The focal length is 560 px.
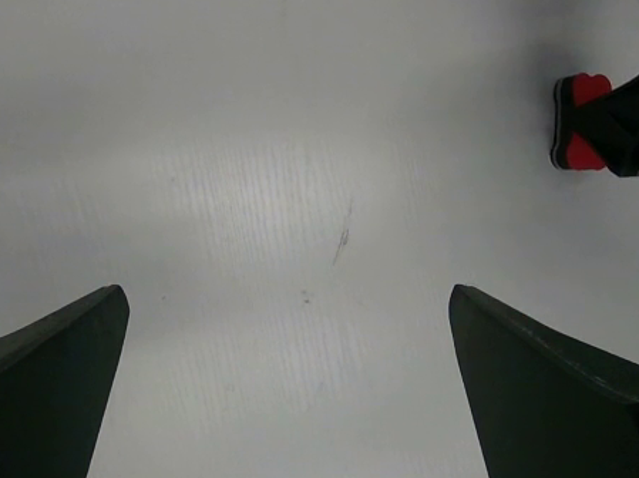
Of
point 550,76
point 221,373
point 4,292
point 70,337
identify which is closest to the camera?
point 70,337

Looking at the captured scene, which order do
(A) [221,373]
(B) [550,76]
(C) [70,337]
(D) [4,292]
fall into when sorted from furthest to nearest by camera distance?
(B) [550,76], (A) [221,373], (D) [4,292], (C) [70,337]

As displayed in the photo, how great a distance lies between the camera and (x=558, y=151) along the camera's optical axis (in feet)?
1.399

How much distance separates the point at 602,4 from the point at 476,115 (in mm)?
145

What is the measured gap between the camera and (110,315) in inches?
5.42

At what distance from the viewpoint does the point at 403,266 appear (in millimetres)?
393

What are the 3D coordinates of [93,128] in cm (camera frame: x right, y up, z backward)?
(-13.1, 6.4, -31.5)

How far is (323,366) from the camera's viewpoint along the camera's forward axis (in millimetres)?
377

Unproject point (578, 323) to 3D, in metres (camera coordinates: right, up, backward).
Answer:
(0.205, -0.067, -0.452)

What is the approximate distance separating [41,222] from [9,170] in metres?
0.034

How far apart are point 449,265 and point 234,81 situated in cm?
19.6

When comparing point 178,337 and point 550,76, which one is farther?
point 550,76

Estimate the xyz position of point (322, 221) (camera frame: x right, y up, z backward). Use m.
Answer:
(0.002, 0.012, -0.369)

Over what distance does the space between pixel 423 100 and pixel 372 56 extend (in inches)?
1.88

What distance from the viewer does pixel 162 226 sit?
13.11 inches

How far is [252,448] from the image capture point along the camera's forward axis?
1.193ft

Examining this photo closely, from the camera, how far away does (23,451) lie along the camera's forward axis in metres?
0.092

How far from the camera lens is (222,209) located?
34.5 cm

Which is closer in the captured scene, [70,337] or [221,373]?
[70,337]

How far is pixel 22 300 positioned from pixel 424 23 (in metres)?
0.313

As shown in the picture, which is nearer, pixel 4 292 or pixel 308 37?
pixel 4 292

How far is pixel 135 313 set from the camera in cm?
33.1

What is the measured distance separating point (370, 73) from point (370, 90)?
11 mm
